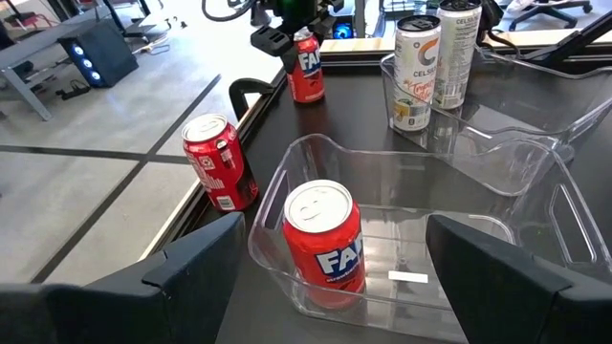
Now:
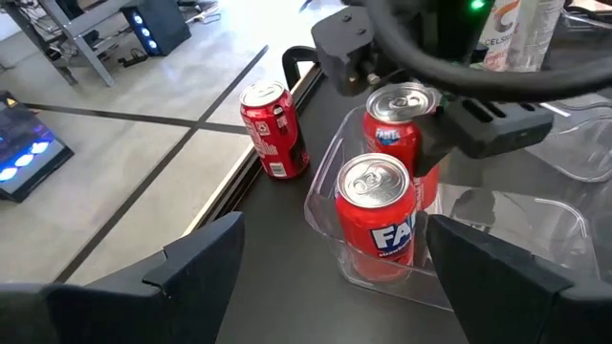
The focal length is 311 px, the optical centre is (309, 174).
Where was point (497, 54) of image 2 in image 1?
[426, 85]
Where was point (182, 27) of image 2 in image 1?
[128, 58]
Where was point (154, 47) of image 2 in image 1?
[97, 78]
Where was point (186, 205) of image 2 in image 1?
[136, 244]
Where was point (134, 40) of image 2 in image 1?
[74, 72]
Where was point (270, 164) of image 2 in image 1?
[217, 198]
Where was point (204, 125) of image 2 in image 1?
[154, 158]
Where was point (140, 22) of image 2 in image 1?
[80, 53]
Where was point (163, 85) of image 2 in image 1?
[108, 117]
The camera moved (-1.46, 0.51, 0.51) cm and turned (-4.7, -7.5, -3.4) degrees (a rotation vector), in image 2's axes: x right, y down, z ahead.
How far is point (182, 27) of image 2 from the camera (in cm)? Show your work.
In image 1: (128, 58)
Lens distortion: small
Without the rotation = (128, 58) rotated by (4.7, 7.5, 3.4) degrees = (181, 27)
Shift in x = 181 − 182 = -1 px, too small to triangulate
Depth by eye ≈ 294.0 cm
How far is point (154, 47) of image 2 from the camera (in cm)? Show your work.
In image 1: (97, 78)
Lens distortion: small
Without the rotation = (97, 78) rotated by (4.7, 7.5, 3.4) degrees = (153, 47)
Shift in x = 153 − 154 = -1 px, too small to triangulate
Depth by eye ≈ 279.3 cm
